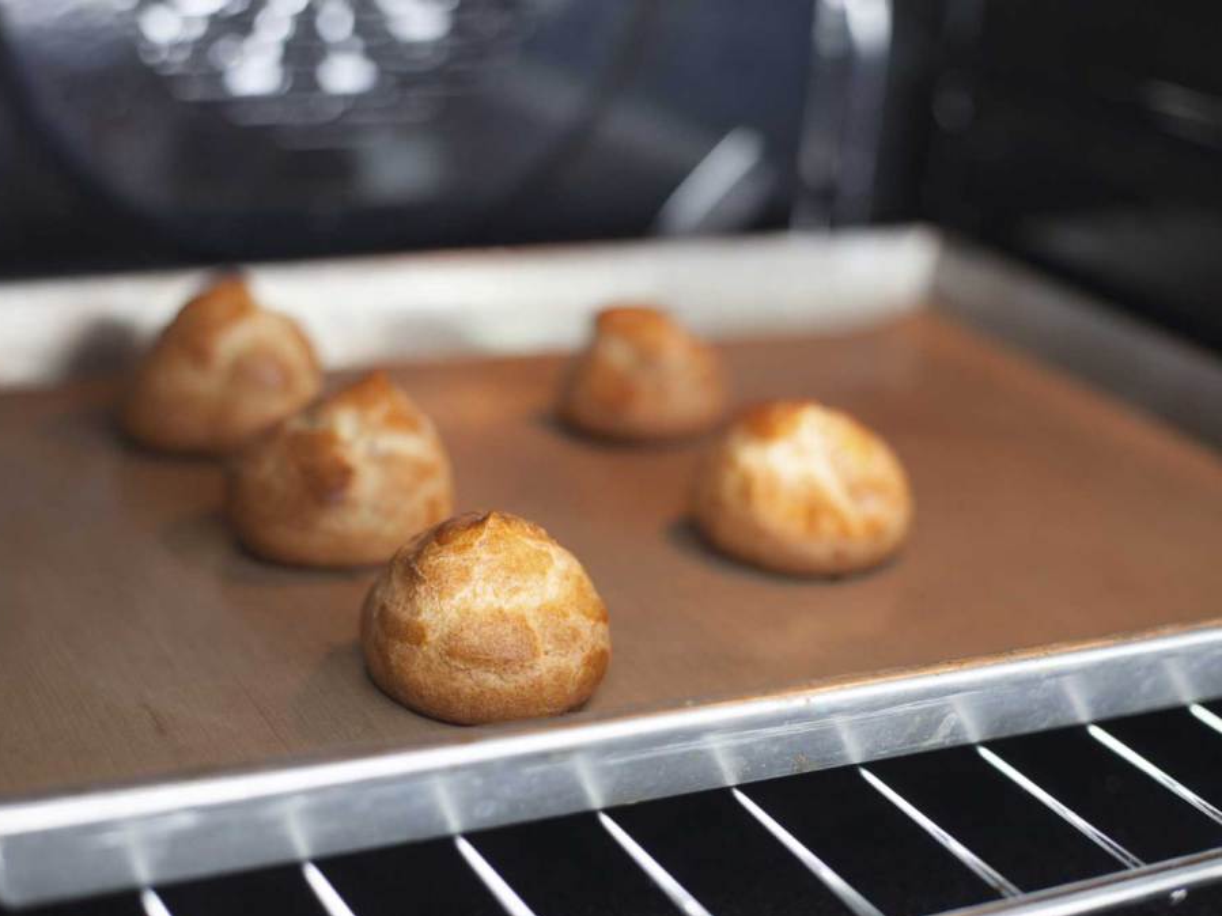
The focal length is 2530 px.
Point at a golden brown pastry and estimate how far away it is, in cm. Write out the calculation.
Position in the image: (484, 624)
Opposite edges: (362, 613), (606, 632)
Apparent size = sqrt((606 - 362)**2 + (632 - 613)**2) = 245 px
True size ~ 5.5 cm
Distance = focal length * true size / apparent size = 2530 * 5.5 / 245 = 56.8 cm
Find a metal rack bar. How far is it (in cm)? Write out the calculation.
Position in the image: (1060, 809)
Opposite edges: (976, 748), (1139, 867)
Apparent size = sqrt((1139 - 976)**2 + (867 - 748)**2) = 202 px
True size ~ 4.1 cm
Distance = focal length * true size / apparent size = 2530 * 4.1 / 202 = 51.4 cm
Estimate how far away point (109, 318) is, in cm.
73.3
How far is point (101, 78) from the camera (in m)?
0.723
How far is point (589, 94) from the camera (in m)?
0.797
